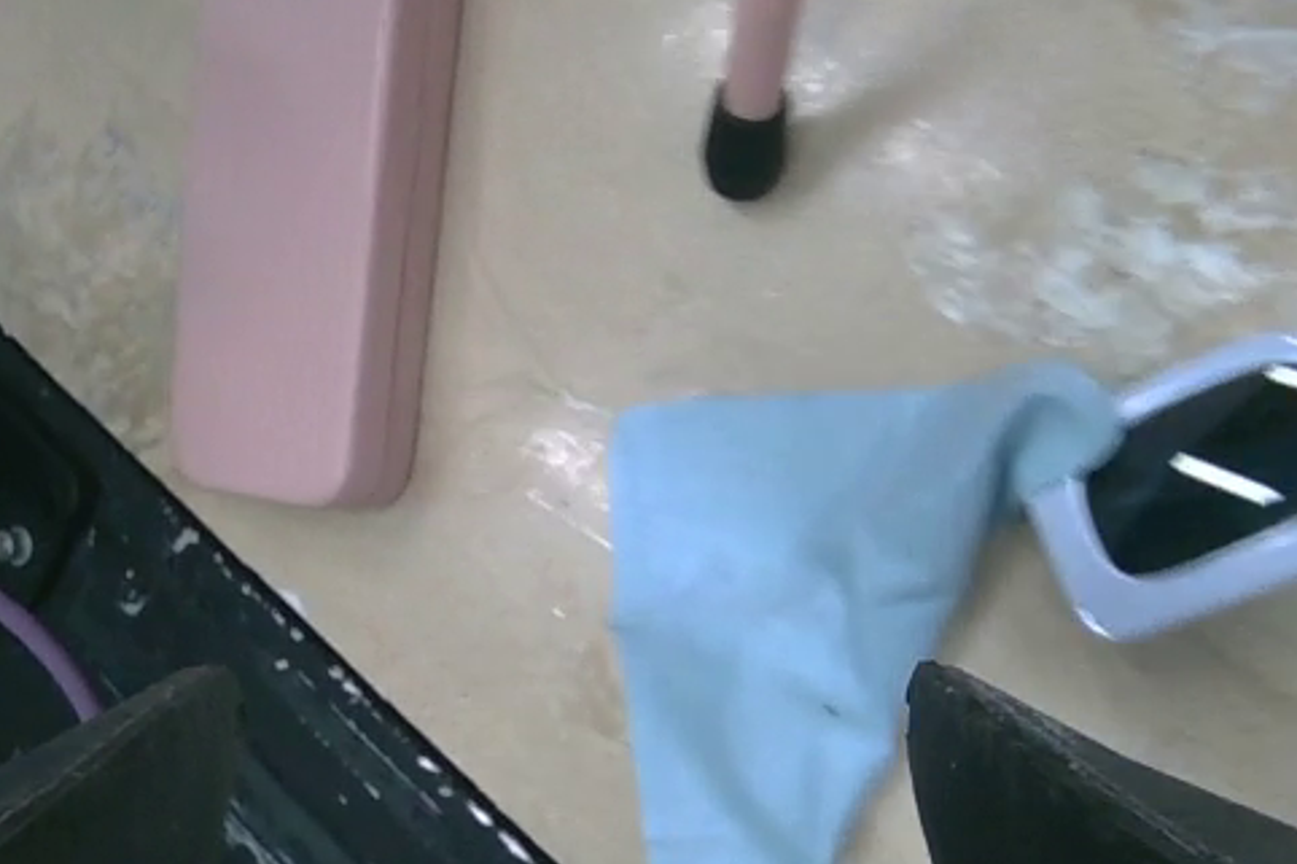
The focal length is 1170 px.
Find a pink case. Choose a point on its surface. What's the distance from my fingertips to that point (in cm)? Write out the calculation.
Where the fingertips would meet: pixel (561, 759), depth ~ 14.8 cm
Pink case: pixel (329, 22), depth ~ 29.9 cm
Ahead = object depth - fingertip depth = 29.9 - 14.8 = 15.1 cm
Right of the fingertips ~ -6.1 cm
Down from the fingertips ~ -16.2 cm
Straight-line distance = sqrt(ahead**2 + right**2 + down**2) = sqrt(15.1**2 + (-6.1)**2 + (-16.2)**2) = 23.0 cm
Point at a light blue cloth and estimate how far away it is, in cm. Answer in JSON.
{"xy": [803, 507], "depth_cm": 27.9}
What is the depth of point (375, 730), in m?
0.339
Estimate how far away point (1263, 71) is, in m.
0.233
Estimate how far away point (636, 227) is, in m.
0.296
